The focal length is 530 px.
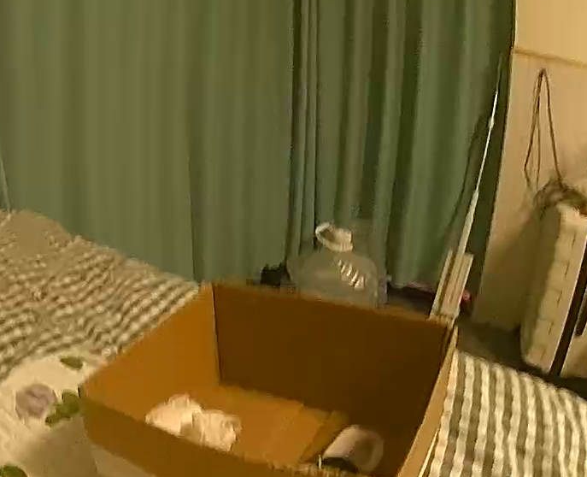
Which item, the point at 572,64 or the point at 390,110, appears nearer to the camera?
the point at 572,64

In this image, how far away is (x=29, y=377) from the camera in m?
0.46

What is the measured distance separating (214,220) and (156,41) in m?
0.71

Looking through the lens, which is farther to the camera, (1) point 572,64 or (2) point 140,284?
(1) point 572,64

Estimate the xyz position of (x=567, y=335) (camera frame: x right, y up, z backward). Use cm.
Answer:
(96.0, -29.3, -163.4)

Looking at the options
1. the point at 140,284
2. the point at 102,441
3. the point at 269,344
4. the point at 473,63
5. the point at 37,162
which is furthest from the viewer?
the point at 473,63

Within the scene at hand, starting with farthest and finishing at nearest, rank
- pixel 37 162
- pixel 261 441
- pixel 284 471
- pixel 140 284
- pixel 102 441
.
pixel 37 162 → pixel 140 284 → pixel 261 441 → pixel 102 441 → pixel 284 471

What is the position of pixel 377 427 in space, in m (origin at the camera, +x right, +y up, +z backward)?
(0.075, -0.161, -0.433)

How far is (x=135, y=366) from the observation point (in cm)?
37.1

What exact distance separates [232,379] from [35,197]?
919 millimetres

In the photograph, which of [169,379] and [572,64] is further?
[572,64]

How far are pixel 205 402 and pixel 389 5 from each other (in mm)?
2029

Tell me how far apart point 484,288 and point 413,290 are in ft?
1.12

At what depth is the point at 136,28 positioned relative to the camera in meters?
1.36

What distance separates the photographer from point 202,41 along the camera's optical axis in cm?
164.4

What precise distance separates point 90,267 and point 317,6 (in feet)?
5.96

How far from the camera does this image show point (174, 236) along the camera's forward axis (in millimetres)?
1716

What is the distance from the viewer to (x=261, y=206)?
2.20 metres

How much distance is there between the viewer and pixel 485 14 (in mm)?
1934

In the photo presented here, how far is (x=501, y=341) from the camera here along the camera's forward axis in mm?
2023

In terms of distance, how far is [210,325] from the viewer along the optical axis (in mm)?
468

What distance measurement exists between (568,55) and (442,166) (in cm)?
73.7

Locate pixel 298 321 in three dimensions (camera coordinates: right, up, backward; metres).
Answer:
(0.005, -0.070, -0.443)
